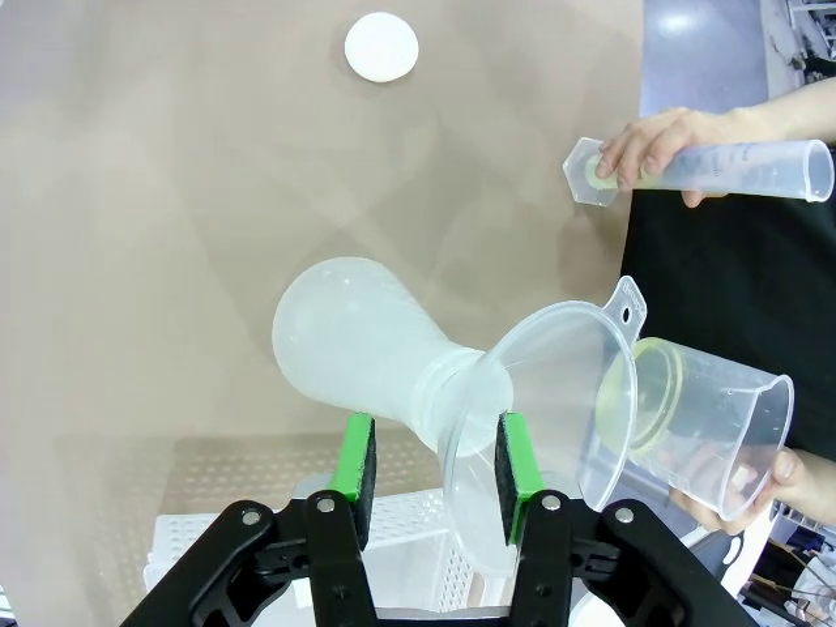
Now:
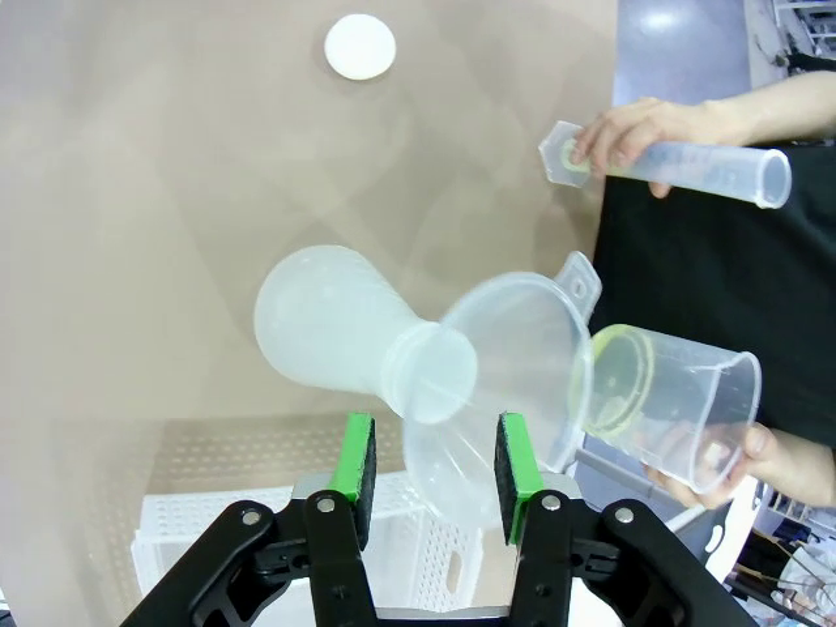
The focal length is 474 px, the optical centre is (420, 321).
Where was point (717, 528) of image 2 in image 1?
[735, 540]
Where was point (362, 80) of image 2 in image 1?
[383, 82]
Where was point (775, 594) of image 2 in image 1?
[788, 605]
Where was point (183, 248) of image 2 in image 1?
[196, 261]
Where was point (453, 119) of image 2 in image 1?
[478, 125]
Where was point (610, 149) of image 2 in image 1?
[640, 157]
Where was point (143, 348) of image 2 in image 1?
[154, 364]
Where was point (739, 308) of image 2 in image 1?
[768, 322]
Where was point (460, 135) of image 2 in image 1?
[485, 142]
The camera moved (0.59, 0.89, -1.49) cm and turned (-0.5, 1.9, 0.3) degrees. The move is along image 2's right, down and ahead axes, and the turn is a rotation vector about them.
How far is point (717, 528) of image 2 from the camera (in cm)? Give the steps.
Match in image 1: (735, 540)
Lens distortion: too large to triangulate
Estimated depth ≈ 101.8 cm
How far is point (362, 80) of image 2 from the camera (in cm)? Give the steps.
Match in image 1: (383, 82)
Lens distortion: too large to triangulate
Estimated depth ≈ 33.3 cm
